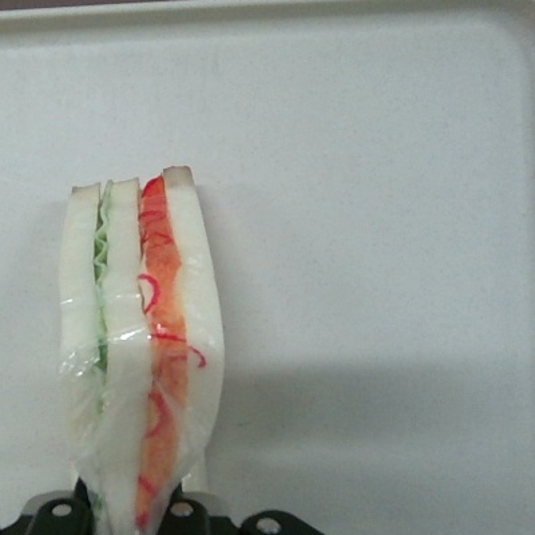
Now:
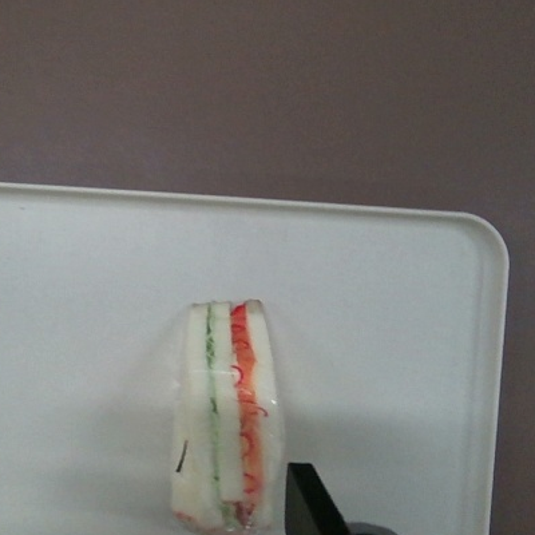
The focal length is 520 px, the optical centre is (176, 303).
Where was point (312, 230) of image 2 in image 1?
[257, 51]
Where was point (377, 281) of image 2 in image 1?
[371, 119]
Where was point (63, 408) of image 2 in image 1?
out of view
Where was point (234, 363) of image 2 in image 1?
[143, 271]
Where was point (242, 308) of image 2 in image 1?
[159, 182]
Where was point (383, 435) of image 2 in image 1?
[408, 361]
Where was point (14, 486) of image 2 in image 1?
out of view
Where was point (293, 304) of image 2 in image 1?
[242, 172]
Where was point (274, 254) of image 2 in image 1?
[202, 97]
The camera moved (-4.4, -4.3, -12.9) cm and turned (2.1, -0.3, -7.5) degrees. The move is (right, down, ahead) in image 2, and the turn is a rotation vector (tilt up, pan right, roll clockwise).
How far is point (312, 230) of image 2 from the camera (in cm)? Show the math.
Match in image 1: (257, 51)
Lens distortion: small
With the camera's turn undone = (257, 51) rotated by (-2.1, 0.3, 7.5) degrees = (289, 86)
Disparity in y = 86 - 230 = -144 px
Pixels from centre = 86 - 303 = -217 px
Depth = (focal length · move down - pixels from centre · move ahead) / disparity = (520 · (-4.3) - (-217) · (-12.9)) / (-144) = (-2236 - 2799.3) / (-144) = -5035.3 / (-144) = 35.0 cm
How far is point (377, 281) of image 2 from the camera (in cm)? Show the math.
Match in image 1: (371, 119)
Lens distortion: small
With the camera's turn undone = (371, 119) rotated by (-2.1, 0.3, 7.5) degrees = (393, 167)
Disparity in y = 167 - 281 = -114 px
Pixels from centre = 167 - 303 = -136 px
Depth = (focal length · move down - pixels from centre · move ahead) / disparity = (520 · (-4.3) - (-136) · (-12.9)) / (-114) = (-2236 - 1754.4) / (-114) = -3990.4 / (-114) = 35.0 cm
